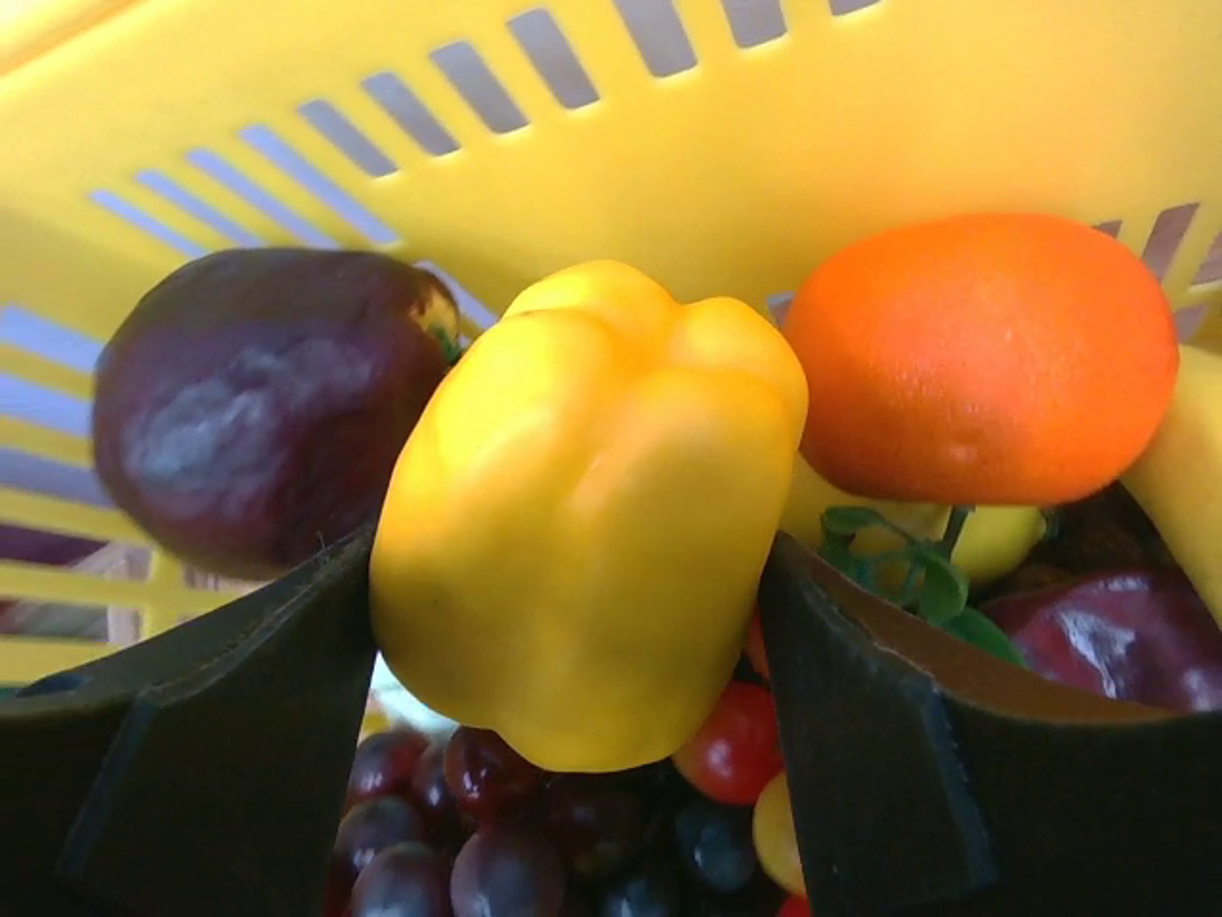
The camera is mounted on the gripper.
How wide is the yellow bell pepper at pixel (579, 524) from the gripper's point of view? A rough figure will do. 2 inches
